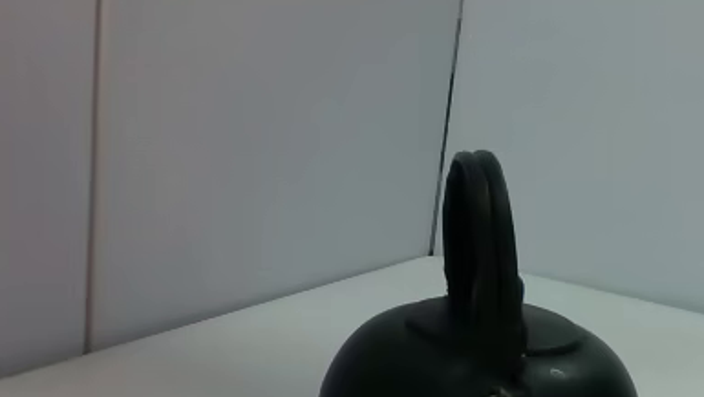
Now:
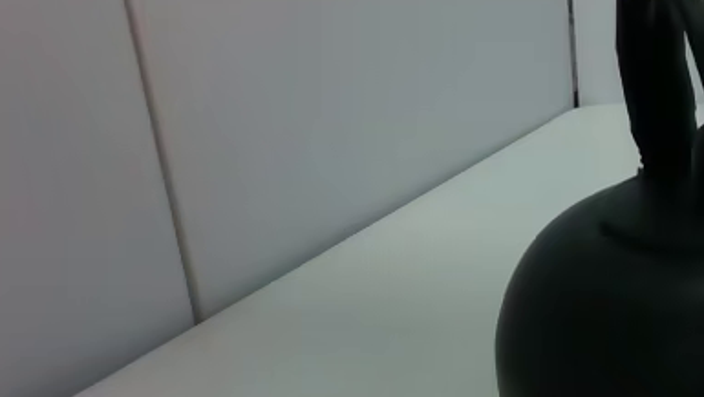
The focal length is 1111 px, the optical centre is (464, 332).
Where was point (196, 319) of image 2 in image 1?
[86, 349]
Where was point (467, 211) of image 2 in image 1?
[325, 311]
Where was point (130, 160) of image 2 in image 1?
[68, 215]
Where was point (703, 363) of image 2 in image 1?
out of view
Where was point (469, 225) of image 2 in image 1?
[324, 322]
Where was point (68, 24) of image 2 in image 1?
[47, 107]
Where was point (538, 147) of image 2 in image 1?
[395, 274]
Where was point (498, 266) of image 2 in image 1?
hidden
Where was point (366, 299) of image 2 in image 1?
[230, 360]
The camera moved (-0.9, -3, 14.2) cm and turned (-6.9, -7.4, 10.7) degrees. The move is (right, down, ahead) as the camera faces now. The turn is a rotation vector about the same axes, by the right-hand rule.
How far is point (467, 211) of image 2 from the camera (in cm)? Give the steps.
In image 1: (325, 311)
Lens distortion: small
Without the rotation = (325, 311) rotated by (6.9, 7.4, -10.7) degrees = (454, 190)
Parallax in y = 190 - 211 = -21 px
Pixels from centre = 190 - 332 = -142 px
Depth = (focal length · move down - pixels from centre · move ahead) / parallax = (1111 · (-3) - (-142) · 14.2) / (-21) = (-3333 - (-2016.4)) / (-21) = -1316.6 / (-21) = 62.7 cm
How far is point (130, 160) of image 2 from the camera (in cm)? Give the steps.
In image 1: (68, 215)
Lens distortion: small
Without the rotation = (68, 215) rotated by (6.9, 7.4, -10.7) degrees = (191, 147)
Parallax in x = 191 - 130 = 61 px
Pixels from centre = 191 - 464 = -273 px
Depth = (focal length · move right - pixels from centre · move ahead) / parallax = (1111 · (-0.9) - (-273) · 14.2) / 61 = (-999.9 - (-3876.6)) / 61 = 2876.7 / 61 = 47.2 cm
